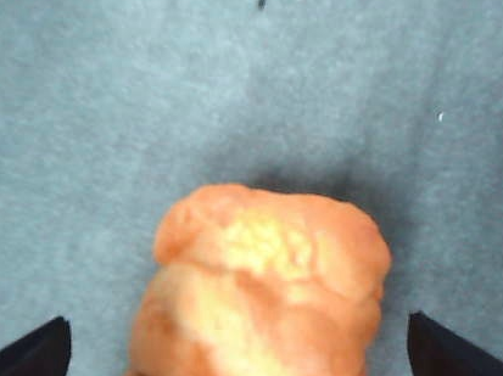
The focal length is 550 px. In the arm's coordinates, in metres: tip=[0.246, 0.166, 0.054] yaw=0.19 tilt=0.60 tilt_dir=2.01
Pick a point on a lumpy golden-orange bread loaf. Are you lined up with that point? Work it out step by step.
Lumpy golden-orange bread loaf: pixel (255, 342)
Spot straight below the gripper: (243, 333)
Gap right in the image ≈ 0.004 m
Gap up in the image ≈ -0.001 m
Image right, in the arm's axes = (cos(yaw), sin(yaw)) = (cos(0.19), sin(0.19)) = (0.982, 0.189)
Image up, in the arm's axes = (-sin(yaw), cos(yaw)) = (-0.189, 0.982)
Move = gap right × image right + gap up × image up = 0.004 × (0.982, 0.189) + (-0.001) × (-0.189, 0.982) = (0.004, 0.000) m
Target = tip + move = (0.246, 0.166) + (0.004, 0.000) = (0.250, 0.166) m
Length of the move = √(0.004² + 0.000²) = 0.004 m
Lined up (within 0.02 m)? 0.004 < 0.02, so yes
